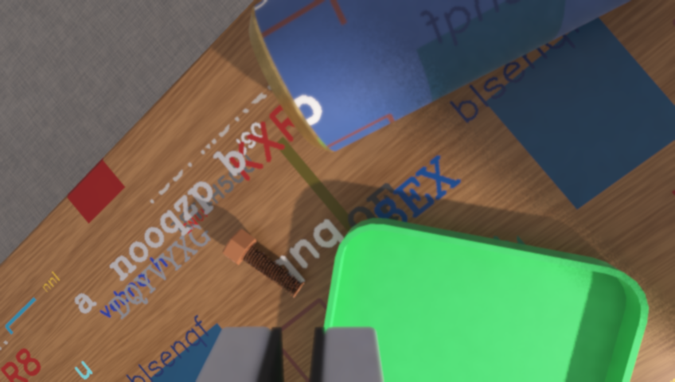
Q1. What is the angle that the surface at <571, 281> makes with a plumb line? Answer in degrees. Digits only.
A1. 90

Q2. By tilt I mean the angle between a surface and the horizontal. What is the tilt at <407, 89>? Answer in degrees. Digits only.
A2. 54

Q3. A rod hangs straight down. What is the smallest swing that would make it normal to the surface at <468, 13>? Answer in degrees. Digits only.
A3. 25

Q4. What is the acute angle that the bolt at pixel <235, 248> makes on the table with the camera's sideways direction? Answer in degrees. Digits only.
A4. 34

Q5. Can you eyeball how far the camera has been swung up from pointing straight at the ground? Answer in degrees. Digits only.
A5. 12

